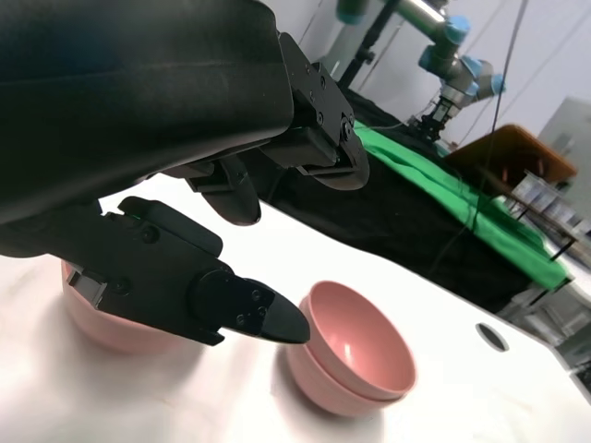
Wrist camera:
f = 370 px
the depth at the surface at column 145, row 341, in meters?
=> 0.262
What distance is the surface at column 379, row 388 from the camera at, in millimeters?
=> 276
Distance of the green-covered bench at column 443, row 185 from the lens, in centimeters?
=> 94.9
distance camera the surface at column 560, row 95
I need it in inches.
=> 70.6
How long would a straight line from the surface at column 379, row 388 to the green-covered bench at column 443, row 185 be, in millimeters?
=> 774
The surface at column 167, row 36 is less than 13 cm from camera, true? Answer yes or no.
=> yes
